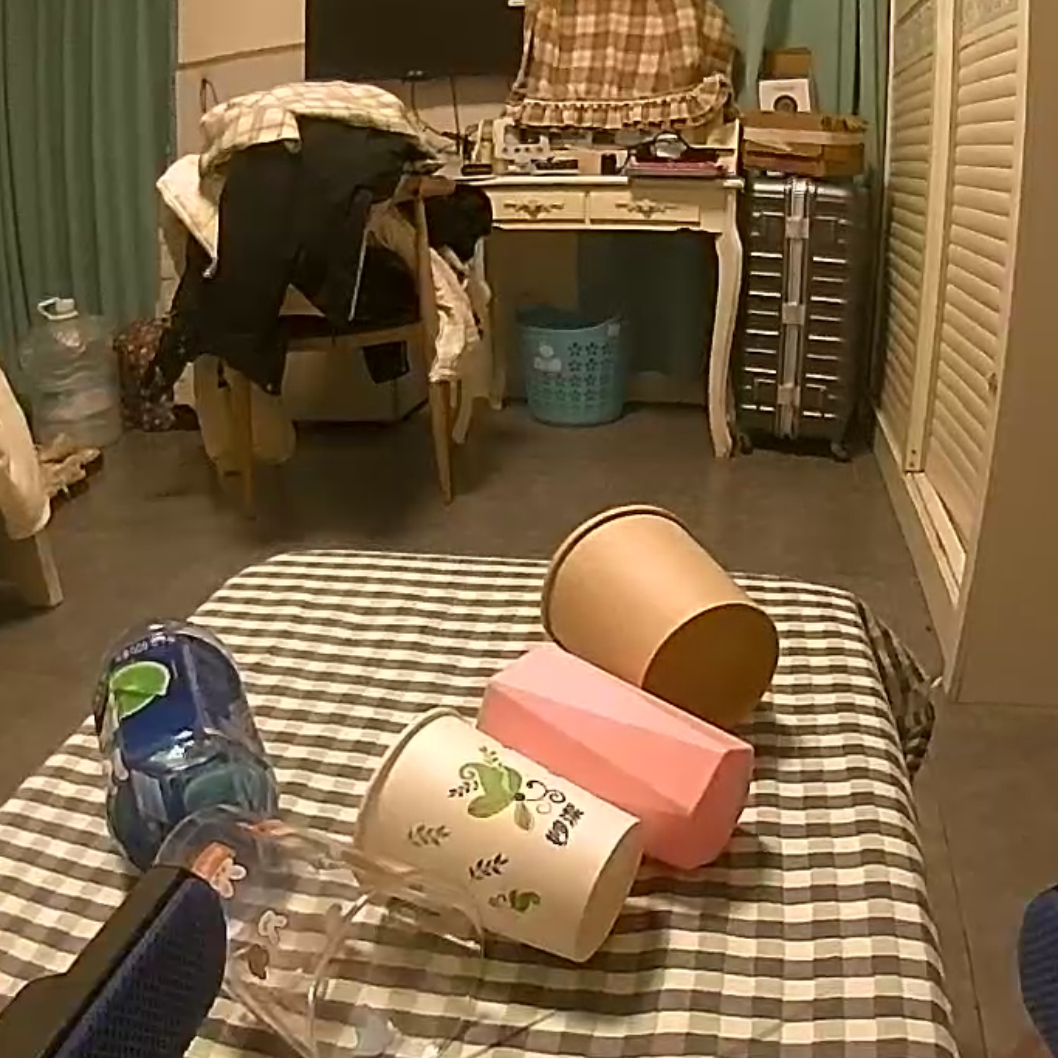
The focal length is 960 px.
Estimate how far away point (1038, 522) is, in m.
1.226
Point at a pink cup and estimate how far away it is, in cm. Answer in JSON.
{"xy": [657, 762], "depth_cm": 32.8}
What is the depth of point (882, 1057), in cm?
26.1
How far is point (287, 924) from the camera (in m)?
0.312
